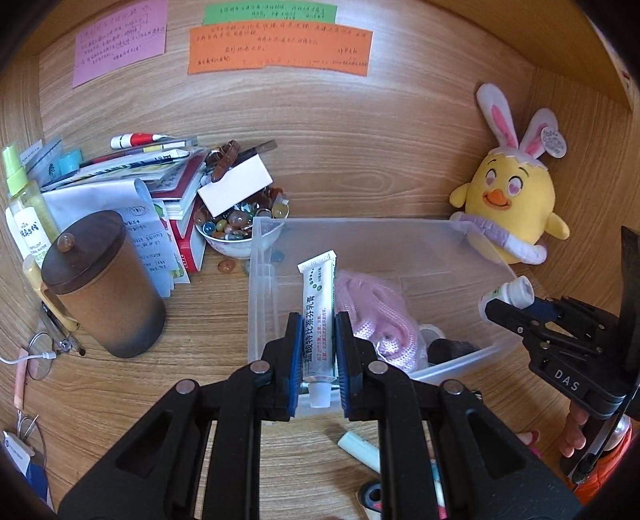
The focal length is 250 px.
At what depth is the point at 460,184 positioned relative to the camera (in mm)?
371

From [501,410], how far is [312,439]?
190mm

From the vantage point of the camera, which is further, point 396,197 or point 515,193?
point 396,197

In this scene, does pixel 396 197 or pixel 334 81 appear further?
pixel 396 197

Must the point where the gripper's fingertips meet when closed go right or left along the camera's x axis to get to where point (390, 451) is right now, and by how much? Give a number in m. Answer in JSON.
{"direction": "right", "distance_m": 0.017}

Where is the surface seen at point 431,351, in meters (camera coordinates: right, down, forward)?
(0.088, 0.073, 0.170)

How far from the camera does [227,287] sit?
0.254 meters

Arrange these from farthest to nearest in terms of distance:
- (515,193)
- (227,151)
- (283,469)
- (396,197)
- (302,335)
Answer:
(396,197)
(515,193)
(227,151)
(283,469)
(302,335)

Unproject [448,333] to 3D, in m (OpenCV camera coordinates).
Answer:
(0.139, 0.081, 0.232)

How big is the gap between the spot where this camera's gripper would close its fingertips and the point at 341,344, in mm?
39

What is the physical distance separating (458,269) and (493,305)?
0.146 m

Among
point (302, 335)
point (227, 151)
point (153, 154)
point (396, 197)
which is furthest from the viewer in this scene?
point (396, 197)

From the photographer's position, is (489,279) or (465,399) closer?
(465,399)

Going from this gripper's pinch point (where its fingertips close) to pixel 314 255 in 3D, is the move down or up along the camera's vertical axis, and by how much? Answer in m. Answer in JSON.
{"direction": "up", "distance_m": 0.039}

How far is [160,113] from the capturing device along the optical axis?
0.209 m

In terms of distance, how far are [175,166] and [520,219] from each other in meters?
0.398

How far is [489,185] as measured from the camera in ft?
0.934

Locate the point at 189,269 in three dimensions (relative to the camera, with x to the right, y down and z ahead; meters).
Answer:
(-0.143, 0.012, 0.242)

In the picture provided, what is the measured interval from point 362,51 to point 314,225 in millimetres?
222

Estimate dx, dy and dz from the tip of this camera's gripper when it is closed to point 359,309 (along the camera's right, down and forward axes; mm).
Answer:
(30, 4, 53)

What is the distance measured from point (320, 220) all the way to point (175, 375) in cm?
19.8

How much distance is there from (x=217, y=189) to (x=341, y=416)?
9.29 inches

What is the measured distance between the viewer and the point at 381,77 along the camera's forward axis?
0.237m

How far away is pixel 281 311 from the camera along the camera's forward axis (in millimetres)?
236

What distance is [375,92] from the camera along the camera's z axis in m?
0.251

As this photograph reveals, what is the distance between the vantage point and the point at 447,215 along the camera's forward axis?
1.344 feet

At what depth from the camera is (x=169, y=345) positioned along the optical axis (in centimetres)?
19.3
